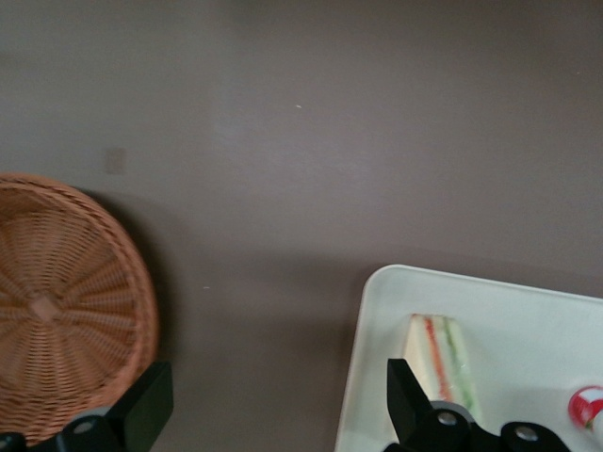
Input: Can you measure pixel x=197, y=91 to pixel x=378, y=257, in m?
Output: About 0.266 metres
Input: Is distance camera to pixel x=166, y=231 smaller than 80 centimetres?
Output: Yes
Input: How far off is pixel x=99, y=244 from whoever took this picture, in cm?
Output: About 40.6 centimetres
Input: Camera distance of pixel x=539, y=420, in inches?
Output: About 15.0 inches
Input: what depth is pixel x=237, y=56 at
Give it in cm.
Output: About 39.1 centimetres
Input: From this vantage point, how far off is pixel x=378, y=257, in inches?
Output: About 15.4 inches
